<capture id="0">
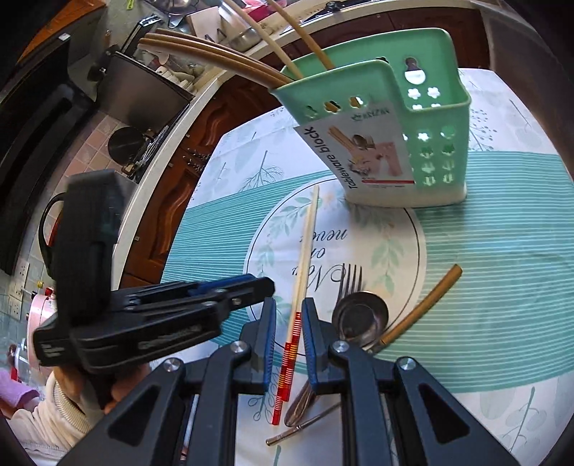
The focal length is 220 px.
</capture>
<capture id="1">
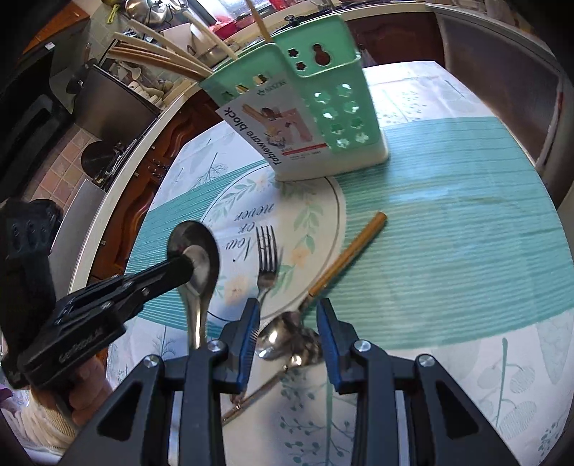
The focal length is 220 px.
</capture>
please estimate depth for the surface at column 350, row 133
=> Approx. 16.8 cm.
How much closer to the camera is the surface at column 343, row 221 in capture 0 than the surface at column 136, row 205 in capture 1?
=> 31.4 cm.
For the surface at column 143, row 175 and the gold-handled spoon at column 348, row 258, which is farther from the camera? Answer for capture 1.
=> The surface at column 143, row 175.
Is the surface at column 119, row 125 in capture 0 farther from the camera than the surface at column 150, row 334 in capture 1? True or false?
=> True.
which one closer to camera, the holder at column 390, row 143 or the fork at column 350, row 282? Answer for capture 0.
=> The holder.
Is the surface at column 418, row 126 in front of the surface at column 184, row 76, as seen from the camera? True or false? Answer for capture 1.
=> False.
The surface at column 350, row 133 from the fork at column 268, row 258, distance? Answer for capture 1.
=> Approx. 13.8 cm.
